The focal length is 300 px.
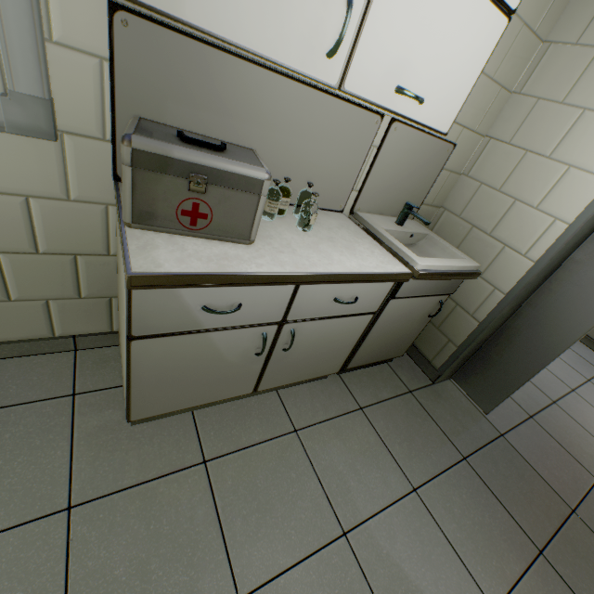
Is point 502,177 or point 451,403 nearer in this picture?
point 502,177

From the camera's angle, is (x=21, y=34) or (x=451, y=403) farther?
(x=451, y=403)

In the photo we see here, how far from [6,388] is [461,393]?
9.33 ft

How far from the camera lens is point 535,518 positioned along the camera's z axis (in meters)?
1.70

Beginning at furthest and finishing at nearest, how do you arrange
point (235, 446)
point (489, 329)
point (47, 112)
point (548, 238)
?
point (489, 329)
point (548, 238)
point (235, 446)
point (47, 112)

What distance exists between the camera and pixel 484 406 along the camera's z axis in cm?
226

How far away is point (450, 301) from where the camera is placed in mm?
2213

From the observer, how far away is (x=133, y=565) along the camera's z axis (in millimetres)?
1045

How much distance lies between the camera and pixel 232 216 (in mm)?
1031

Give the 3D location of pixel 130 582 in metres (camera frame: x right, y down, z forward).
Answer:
(-0.57, 0.97, 1.01)

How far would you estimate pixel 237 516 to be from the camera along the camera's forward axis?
1.25m

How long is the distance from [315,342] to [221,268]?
78 centimetres

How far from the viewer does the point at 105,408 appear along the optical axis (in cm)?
142

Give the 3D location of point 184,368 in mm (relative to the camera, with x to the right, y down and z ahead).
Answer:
(-468, 295, 1233)

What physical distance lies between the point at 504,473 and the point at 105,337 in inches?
100.0

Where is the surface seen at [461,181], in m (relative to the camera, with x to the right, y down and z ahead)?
(1.17, -0.82, 2.11)

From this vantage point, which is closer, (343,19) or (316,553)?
(343,19)

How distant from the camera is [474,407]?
2275 millimetres

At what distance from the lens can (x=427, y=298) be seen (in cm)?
185

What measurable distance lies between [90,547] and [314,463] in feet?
3.13

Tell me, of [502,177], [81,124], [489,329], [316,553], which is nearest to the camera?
[81,124]

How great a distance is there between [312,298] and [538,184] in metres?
1.56

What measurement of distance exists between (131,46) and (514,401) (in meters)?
3.29
